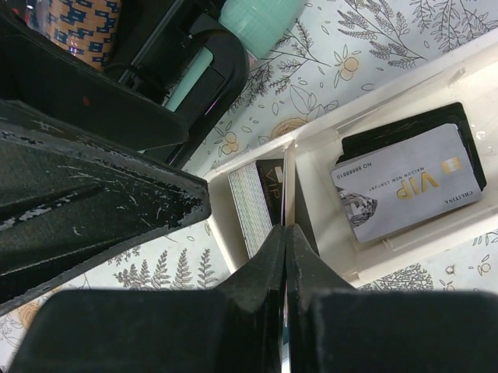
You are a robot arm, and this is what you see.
Taking x to grow rightward, would the offset dx = x_object - x_centre for the silver VIP card near (409, 182) be negative or positive?
Answer: positive
Would the test x < width / 2 evaluate to true for the silver VIP card near (409, 182)?
Answer: no
